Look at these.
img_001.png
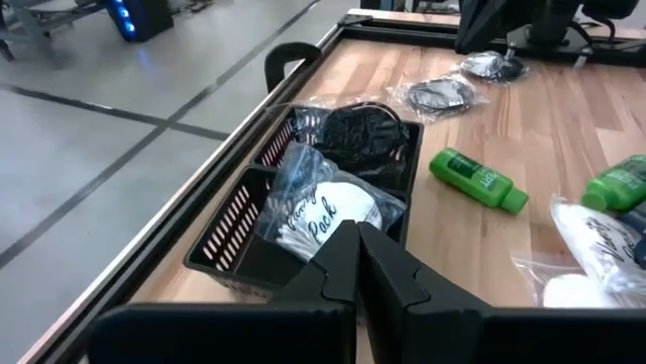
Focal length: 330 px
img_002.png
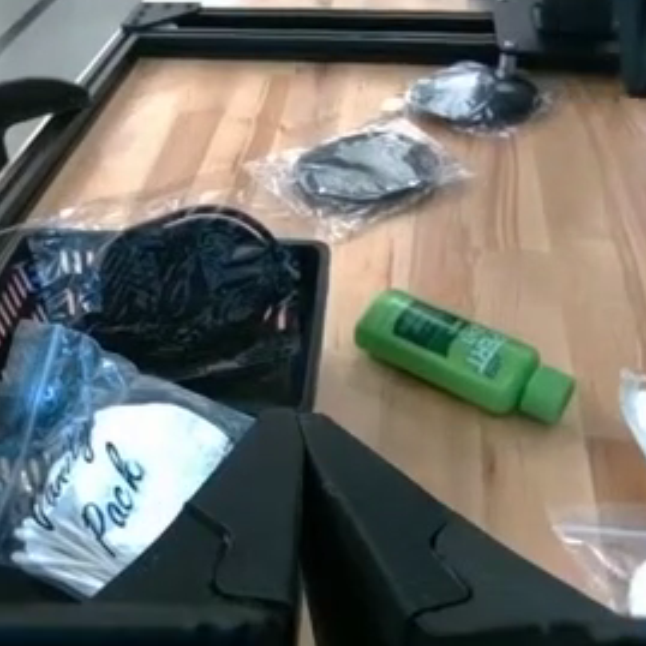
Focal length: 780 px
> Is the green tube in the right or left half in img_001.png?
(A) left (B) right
B
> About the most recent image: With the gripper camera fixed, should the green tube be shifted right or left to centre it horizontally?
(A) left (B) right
A
